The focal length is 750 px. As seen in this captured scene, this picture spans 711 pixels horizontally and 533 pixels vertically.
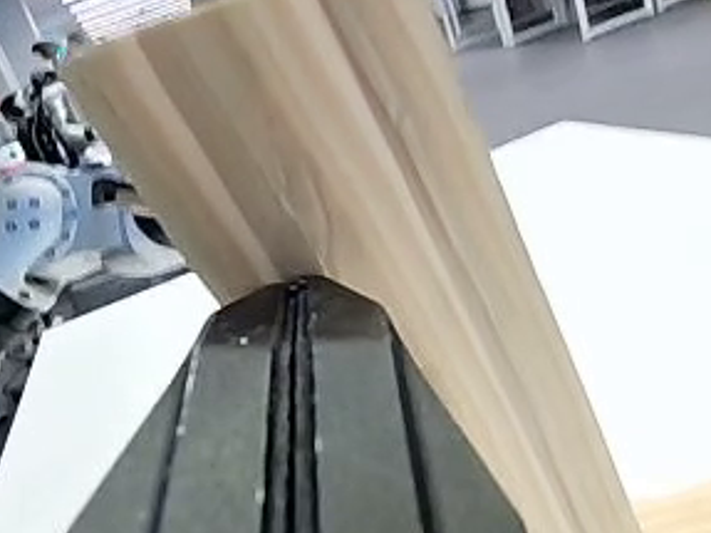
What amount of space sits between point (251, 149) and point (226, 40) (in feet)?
0.047

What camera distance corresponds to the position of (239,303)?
101 mm

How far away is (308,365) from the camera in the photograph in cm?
8.1

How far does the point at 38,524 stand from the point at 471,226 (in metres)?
0.455

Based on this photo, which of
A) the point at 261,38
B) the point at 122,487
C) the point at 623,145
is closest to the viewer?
the point at 122,487

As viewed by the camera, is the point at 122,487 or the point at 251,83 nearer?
the point at 122,487

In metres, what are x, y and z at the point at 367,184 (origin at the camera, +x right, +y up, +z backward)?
(0.002, 0.011, -0.105)

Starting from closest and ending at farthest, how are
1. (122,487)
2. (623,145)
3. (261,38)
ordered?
(122,487)
(261,38)
(623,145)

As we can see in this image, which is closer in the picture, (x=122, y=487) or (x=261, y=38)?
(x=122, y=487)

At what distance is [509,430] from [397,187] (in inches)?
1.73

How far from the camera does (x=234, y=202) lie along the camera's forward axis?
0.338 feet

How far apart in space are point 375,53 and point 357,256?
2.8cm

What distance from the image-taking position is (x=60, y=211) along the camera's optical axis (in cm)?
39.0

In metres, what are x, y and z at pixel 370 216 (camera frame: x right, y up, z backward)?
(0.002, 0.007, -0.106)

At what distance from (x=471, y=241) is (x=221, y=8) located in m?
0.050

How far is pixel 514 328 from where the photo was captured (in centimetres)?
12.2

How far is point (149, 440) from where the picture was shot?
6.9cm

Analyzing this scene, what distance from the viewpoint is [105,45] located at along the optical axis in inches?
3.78

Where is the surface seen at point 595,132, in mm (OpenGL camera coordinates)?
(270, 152, -892)

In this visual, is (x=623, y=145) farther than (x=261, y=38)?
Yes

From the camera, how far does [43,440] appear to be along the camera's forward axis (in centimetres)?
59.7

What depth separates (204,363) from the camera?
8.4cm
